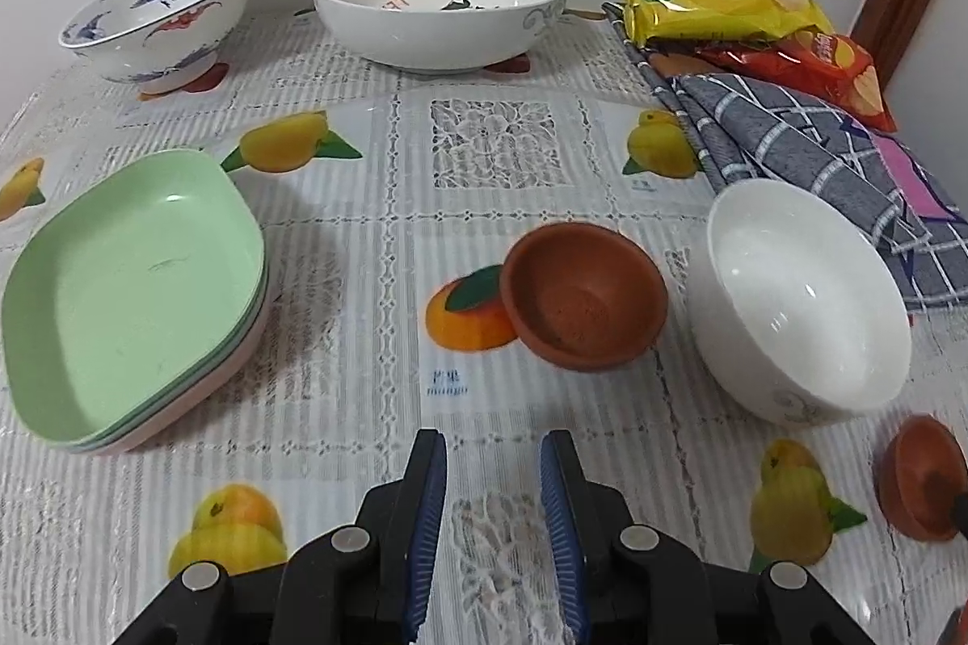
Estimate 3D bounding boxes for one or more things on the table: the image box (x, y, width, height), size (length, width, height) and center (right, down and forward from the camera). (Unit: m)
brown clay bowl: [500, 222, 167, 149]; [0.069, 0.068, 0.029]; [0.042, -0.008, 0.218] m

